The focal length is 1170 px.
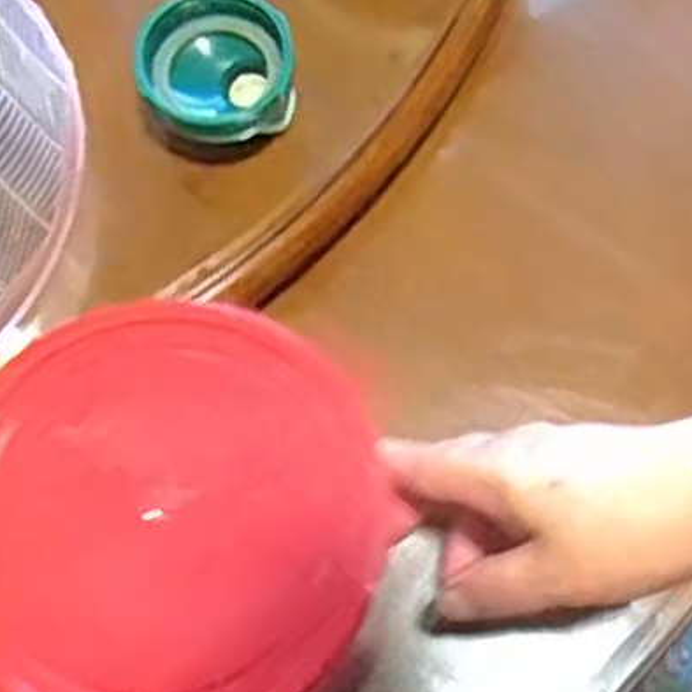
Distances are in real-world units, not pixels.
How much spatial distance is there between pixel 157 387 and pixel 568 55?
0.273m

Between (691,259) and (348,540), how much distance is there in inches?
8.90

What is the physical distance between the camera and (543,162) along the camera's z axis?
54.3 centimetres

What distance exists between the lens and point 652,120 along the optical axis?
55.4 cm

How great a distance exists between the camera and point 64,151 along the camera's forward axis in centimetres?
48.7

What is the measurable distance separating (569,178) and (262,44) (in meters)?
0.153

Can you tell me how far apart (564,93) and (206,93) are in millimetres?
174

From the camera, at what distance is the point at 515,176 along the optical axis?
1.766 ft

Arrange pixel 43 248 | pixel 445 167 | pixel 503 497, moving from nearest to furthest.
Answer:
pixel 503 497
pixel 43 248
pixel 445 167

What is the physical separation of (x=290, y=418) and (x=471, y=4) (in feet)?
0.766

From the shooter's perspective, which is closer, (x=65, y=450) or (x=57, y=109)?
(x=65, y=450)

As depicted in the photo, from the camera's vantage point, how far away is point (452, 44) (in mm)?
527

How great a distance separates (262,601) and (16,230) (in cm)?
17.8

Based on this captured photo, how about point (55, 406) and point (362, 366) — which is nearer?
point (55, 406)

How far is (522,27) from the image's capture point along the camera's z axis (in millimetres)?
558

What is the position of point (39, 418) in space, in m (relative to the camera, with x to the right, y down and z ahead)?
(-0.106, 0.025, 0.412)

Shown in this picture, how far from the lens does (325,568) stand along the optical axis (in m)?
0.404

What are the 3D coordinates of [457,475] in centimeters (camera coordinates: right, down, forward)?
(3.9, 4.5, 40.3)

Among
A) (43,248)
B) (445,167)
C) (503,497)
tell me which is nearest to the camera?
(503,497)

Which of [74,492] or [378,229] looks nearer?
[74,492]

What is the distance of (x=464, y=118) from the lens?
0.539m

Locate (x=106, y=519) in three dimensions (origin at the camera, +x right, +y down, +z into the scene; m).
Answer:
(-0.082, 0.059, 0.402)

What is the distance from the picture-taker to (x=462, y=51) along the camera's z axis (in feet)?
1.734
